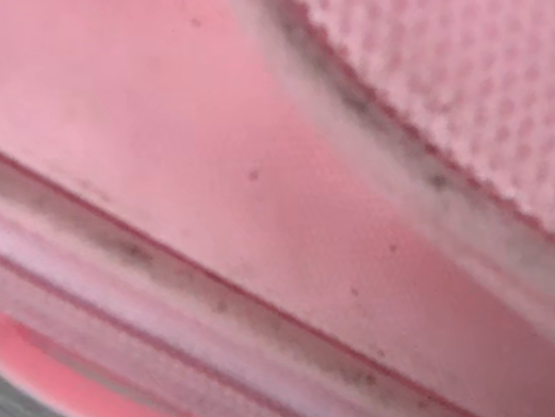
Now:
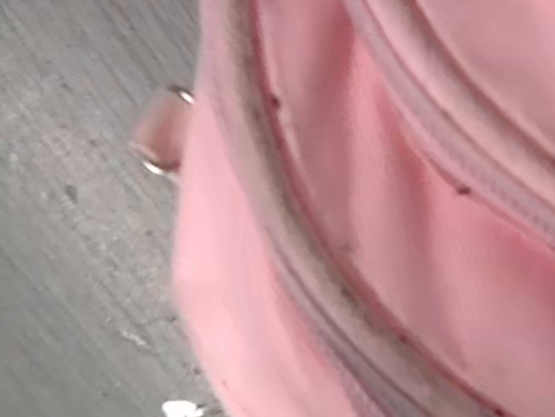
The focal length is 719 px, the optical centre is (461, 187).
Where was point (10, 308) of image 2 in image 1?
out of view
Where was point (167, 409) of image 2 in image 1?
out of view
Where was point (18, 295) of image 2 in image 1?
out of view
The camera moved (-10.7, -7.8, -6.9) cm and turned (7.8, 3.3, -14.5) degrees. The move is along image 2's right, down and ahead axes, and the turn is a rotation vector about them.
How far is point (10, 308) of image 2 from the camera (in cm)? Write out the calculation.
Match in image 1: out of view, so can't triangulate
Depth ≈ 20.2 cm
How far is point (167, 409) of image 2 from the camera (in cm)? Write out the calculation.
Match in image 1: out of view, so can't triangulate
Depth ≈ 21.5 cm
